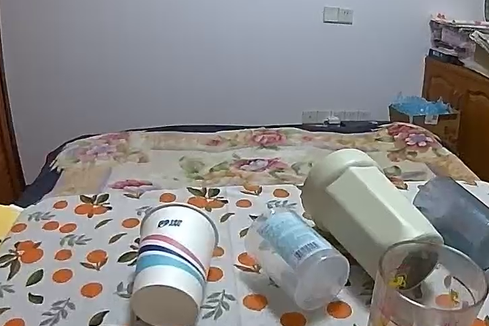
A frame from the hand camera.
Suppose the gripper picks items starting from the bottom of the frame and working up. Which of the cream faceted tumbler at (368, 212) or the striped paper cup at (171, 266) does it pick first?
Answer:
the striped paper cup
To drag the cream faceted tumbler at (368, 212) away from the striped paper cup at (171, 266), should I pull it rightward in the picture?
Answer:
yes
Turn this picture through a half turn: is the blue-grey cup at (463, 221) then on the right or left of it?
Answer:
left
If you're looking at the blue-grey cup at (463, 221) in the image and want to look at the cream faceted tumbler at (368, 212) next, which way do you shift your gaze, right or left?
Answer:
left
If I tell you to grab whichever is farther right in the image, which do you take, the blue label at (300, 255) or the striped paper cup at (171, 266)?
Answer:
the blue label
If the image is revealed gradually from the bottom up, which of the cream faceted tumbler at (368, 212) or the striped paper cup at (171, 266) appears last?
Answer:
the cream faceted tumbler
